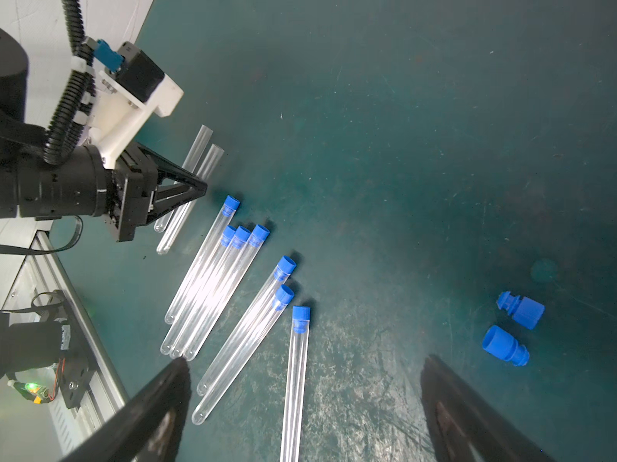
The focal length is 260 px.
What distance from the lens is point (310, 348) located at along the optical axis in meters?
0.23

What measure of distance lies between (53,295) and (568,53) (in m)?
0.72

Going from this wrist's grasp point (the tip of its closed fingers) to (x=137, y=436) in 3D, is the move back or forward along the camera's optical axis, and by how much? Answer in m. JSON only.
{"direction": "back", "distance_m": 0.024}

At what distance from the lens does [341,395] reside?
0.21 meters

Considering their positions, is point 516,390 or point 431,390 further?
point 516,390

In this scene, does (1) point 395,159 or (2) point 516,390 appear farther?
(1) point 395,159

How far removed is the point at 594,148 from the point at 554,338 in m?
0.12

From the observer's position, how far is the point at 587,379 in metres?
0.15

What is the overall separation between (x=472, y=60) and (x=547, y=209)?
12.6 cm

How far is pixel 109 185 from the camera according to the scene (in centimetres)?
22.0

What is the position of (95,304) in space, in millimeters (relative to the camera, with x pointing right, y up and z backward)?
(-335, -108, -400)

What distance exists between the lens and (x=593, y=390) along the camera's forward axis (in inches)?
5.91

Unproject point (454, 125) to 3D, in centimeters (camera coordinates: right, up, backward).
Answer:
(11.7, 7.9, -21.1)

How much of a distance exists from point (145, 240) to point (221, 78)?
0.804 feet

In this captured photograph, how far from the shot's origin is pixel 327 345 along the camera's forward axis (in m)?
0.22

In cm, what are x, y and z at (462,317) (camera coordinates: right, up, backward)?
(10.6, -5.5, -18.4)

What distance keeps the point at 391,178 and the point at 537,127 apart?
0.10 meters

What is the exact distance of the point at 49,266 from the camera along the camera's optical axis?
0.50m

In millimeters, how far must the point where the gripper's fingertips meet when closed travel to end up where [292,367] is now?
143

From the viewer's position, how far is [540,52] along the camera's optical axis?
19.5cm

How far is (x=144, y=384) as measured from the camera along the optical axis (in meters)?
0.31

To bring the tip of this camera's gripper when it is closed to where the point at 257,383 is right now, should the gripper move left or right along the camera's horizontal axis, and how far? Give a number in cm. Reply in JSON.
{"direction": "left", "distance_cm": 4.5}

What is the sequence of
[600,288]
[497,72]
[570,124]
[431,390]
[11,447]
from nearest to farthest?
[431,390] < [600,288] < [570,124] < [497,72] < [11,447]

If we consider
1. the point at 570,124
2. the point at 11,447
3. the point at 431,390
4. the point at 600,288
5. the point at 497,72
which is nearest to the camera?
the point at 431,390

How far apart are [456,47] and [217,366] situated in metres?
0.35

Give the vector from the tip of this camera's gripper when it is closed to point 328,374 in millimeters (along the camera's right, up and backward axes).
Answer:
(19, -61, -120)

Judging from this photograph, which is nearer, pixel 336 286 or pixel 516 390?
pixel 516 390
